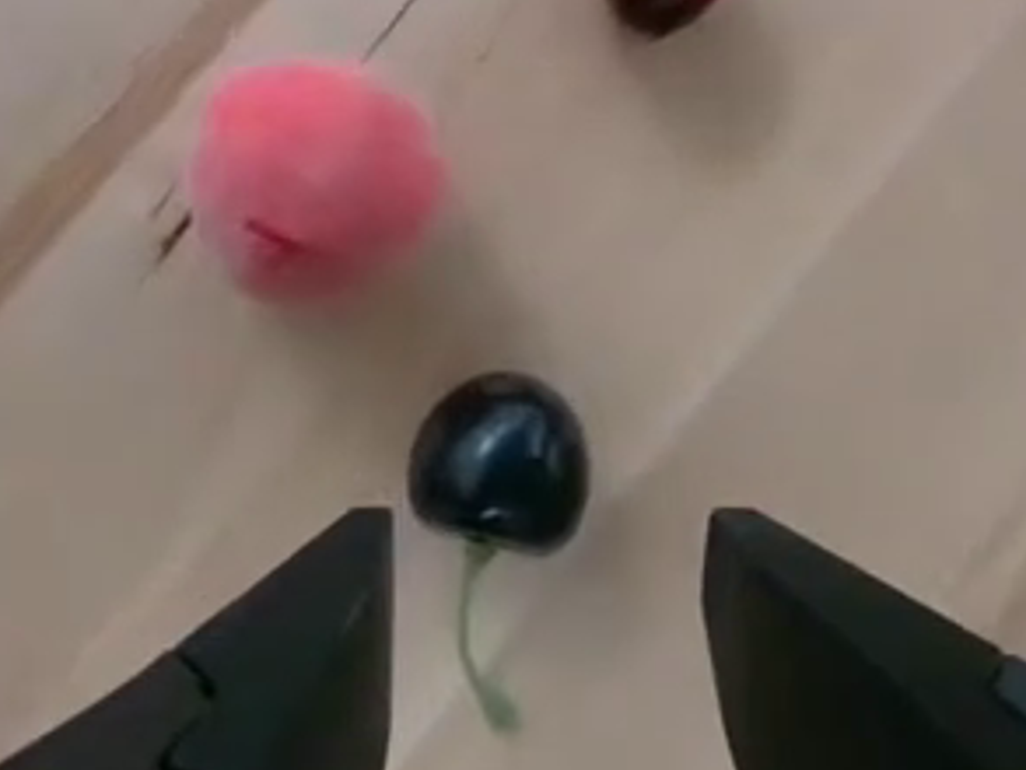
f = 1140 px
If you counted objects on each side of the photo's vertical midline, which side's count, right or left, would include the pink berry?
Left

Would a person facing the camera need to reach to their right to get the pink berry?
Yes

